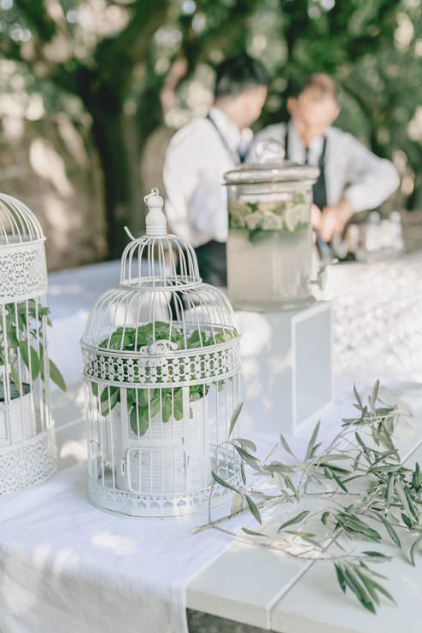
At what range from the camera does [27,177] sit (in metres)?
4.01

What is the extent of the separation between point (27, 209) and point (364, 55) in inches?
157

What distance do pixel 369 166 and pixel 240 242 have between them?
1319 millimetres

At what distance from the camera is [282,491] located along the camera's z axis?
3.79 feet

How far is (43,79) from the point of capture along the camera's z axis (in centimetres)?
428

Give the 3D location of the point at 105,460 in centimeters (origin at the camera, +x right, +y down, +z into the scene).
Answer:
(-15, 21, 121)

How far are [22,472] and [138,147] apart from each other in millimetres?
3360

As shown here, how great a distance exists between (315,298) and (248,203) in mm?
260

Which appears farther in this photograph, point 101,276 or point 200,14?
point 200,14

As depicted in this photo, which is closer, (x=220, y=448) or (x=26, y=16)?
(x=220, y=448)

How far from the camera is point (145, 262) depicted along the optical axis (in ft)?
13.3

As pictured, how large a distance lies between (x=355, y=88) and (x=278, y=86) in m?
1.48

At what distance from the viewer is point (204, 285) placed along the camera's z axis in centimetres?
128

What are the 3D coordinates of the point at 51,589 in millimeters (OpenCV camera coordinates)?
(-204, 349, 1059)

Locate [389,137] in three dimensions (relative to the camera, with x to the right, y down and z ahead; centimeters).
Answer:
(149, -148, 700)

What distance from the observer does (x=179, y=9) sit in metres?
4.67

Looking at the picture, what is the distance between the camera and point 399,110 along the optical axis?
23.9ft

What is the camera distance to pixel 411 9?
6284 millimetres

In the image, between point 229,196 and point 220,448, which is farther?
point 229,196

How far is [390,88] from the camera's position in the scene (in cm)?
681

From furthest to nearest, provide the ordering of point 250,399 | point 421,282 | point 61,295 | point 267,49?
point 267,49, point 61,295, point 421,282, point 250,399

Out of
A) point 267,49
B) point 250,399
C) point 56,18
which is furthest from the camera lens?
point 267,49

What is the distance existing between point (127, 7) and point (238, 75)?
194cm
